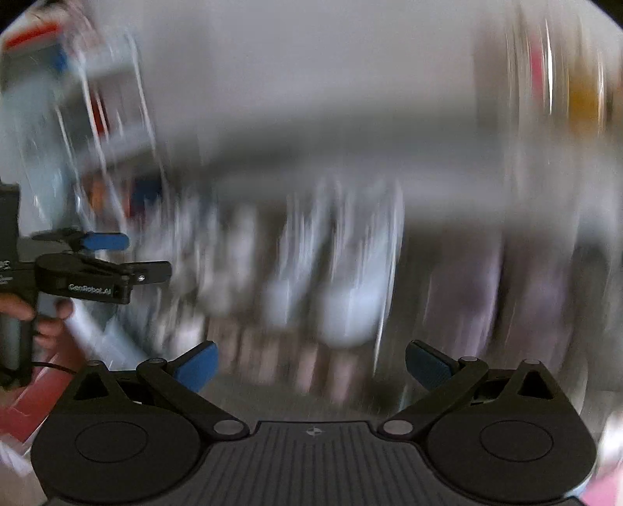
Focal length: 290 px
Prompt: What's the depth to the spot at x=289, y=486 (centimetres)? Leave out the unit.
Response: 3.9

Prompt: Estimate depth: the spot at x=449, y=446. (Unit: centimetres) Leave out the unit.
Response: 4.5

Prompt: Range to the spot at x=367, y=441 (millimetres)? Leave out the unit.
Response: 50

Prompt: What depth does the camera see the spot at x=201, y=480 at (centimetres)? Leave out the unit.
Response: 3.8

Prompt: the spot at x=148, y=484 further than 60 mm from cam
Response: No.

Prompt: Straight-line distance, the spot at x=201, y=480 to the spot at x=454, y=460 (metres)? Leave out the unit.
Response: 0.047

